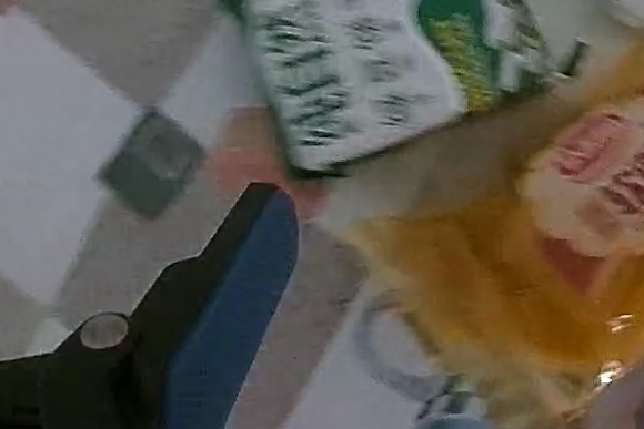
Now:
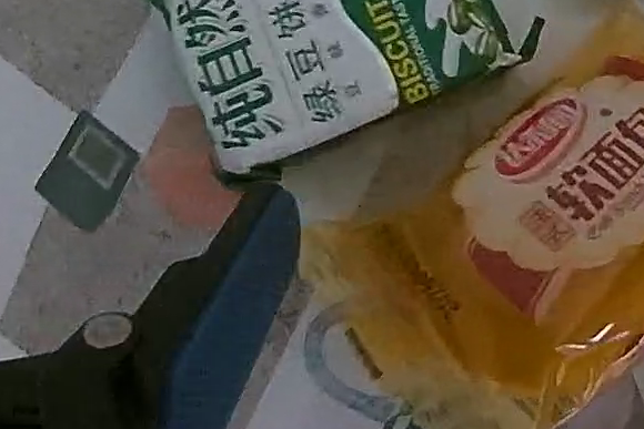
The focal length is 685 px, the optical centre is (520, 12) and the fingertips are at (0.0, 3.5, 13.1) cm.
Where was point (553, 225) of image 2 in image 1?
[605, 219]
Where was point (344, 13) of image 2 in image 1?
[416, 30]
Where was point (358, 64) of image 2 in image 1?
[427, 76]
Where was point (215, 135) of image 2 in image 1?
[292, 134]
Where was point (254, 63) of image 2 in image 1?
[332, 71]
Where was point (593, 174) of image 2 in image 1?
[638, 177]
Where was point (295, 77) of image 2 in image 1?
[371, 84]
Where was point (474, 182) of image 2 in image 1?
[538, 180]
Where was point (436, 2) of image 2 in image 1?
[496, 25]
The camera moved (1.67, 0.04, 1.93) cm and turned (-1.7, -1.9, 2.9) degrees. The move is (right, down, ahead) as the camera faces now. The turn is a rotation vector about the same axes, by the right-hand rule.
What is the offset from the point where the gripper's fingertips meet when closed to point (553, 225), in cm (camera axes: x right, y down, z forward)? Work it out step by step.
In image 1: (605, 219)
Lens distortion: small
Corrected for the turn = (605, 219) rotated by (1.7, 1.9, -2.9) degrees = (637, 193)
Shift in x = 637 − 553 = 84 px
Pixels from centre = 637 − 520 = 117 px
Depth = (focal length × move right − pixels from centre × move ahead) ÷ shift = (685 × 1.67 − 117 × 1.93) ÷ 84 = (1143.95 − 225.81) ÷ 84 = 918.14 ÷ 84 = 10.9 cm
Right of the camera = (x − centre x) × depth ÷ focal length = (553 − 520) × 10.9 ÷ 685 = 0.5 cm
Down from the camera = (y − centre y) × depth ÷ focal length = (225 − 12) × 10.9 ÷ 685 = 3.4 cm
From the fingertips = (right, down, depth) − fingertips = (0.5, 3.4, 10.9) − (0.0, 3.5, 13.1) = (0.5, -0.1, -2.2) cm
Between the fingers? yes
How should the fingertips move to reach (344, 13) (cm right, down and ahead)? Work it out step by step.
In image 1: (416, 30)
Lens distortion: small
Corrected for the turn = (416, 30) rotated by (1.7, 1.9, -2.9) degrees = (440, 14)
Shift in x = 440 − 344 = 96 px
Pixels from centre = 440 − 520 = -80 px
Depth = (focal length × move right − pixels from centre × move ahead) ÷ shift = (685 × 1.67 − (-80) × 1.93) ÷ 96 = (1143.95 − (-154.4)) ÷ 96 = 1298.35 ÷ 96 = 13.5 cm
Right of the camera = (x − centre x) × depth ÷ focal length = (344 − 520) × 13.5 ÷ 685 = -3.5 cm
Down from the camera = (y − centre y) × depth ÷ focal length = (13 − 12) × 13.5 ÷ 685 = 0.0 cm
From the fingertips = (right, down, depth) − fingertips = (-3.5, 0.0, 13.5) − (0.0, 3.5, 13.1) = (-3.5, -3.5, 0.4) cm
Between the fingers? no
